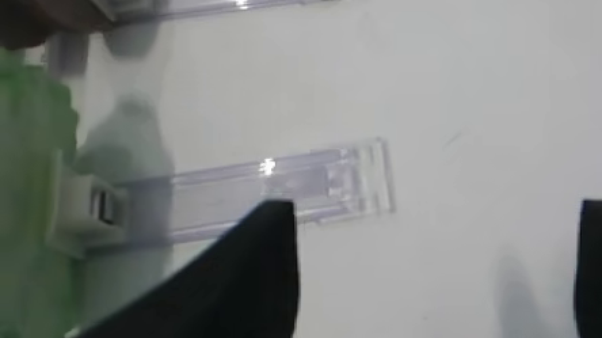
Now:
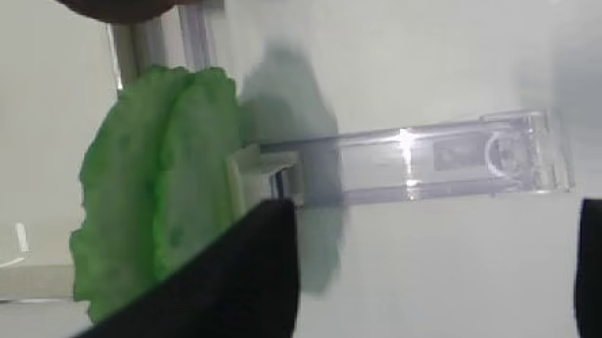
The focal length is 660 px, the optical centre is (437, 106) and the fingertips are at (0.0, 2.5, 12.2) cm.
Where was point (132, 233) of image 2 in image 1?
out of view
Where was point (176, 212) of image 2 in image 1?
out of view
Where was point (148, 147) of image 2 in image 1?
out of view
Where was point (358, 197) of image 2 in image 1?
[182, 236]
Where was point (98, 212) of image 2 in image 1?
out of view
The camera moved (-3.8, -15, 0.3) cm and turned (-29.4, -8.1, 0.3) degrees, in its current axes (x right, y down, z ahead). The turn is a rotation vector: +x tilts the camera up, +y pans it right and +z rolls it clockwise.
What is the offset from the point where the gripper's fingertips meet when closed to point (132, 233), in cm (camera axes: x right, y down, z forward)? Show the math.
Match in image 1: out of view, so can't triangulate
Depth by eye ≈ 21.7 cm
Right of the camera = (x − centre x) × depth ÷ focal length = (132 − 437) × 21.7 ÷ 660 = -10.0 cm
Down from the camera = (y − centre y) × depth ÷ focal length = (233 − 106) × 21.7 ÷ 660 = 4.2 cm
From the fingertips = (right, down, depth) − fingertips = (-10.0, 4.2, 21.7) − (0.0, 2.5, 12.2) = (-10.0, 1.7, 9.5) cm
Between the fingers? no
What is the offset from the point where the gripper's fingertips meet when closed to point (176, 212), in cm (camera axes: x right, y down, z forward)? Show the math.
Match in image 1: out of view, so can't triangulate
Depth by eye ≈ 23.2 cm
Right of the camera = (x − centre x) × depth ÷ focal length = (176 − 437) × 23.2 ÷ 660 = -9.2 cm
Down from the camera = (y − centre y) × depth ÷ focal length = (212 − 106) × 23.2 ÷ 660 = 3.7 cm
From the fingertips = (right, down, depth) − fingertips = (-9.2, 3.7, 23.2) − (0.0, 2.5, 12.2) = (-9.2, 1.2, 11.0) cm
Between the fingers? no
